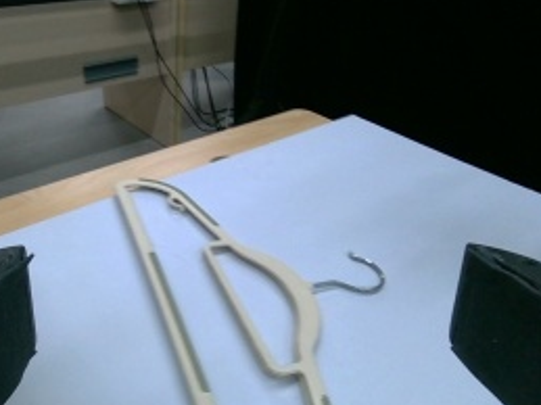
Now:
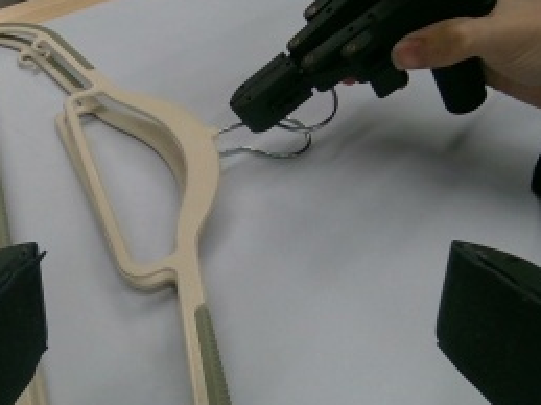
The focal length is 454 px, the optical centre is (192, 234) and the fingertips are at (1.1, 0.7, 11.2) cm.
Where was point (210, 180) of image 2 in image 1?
[314, 315]
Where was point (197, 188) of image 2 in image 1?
[307, 320]
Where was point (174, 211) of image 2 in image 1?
[293, 331]
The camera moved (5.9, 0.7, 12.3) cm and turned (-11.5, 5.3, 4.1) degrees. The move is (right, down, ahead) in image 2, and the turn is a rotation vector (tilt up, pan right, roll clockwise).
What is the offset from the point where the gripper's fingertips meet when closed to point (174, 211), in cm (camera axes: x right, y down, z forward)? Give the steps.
Same point in image 1: (293, 331)
Lens distortion: small
Without the rotation = (293, 331) rotated by (11.5, -5.3, -4.1) degrees = (251, 232)
Disparity in x = 251 - 174 = 77 px
Pixels from centre = 251 - 192 = 59 px
Depth = (focal length · move right - pixels from centre · move ahead) / disparity = (454 · 5.9 - 59 · 12.3) / 77 = (2678.6 - 725.7) / 77 = 1952.9 / 77 = 25.4 cm
Right of the camera = (x - centre x) · depth / focal length = (174 - 192) · 25.4 / 454 = -1.0 cm
Down from the camera = (y - centre y) · depth / focal length = (211 - 234) · 25.4 / 454 = -1.3 cm
Offset = (right, down, depth) - fingertips = (-1.0, -1.3, 25.4) - (1.1, 0.7, 11.2) = (-2.1, -2.0, 14.2) cm
Is that point where the fingertips would close? no
